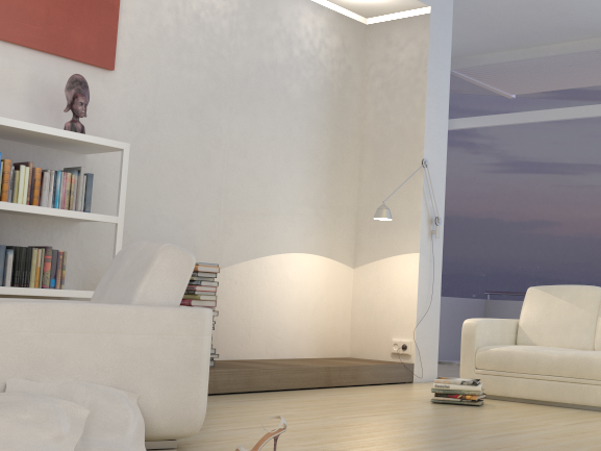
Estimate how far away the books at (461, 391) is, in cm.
621.3
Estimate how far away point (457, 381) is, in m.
6.208
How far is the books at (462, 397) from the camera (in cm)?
620.3
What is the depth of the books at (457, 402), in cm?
620.5
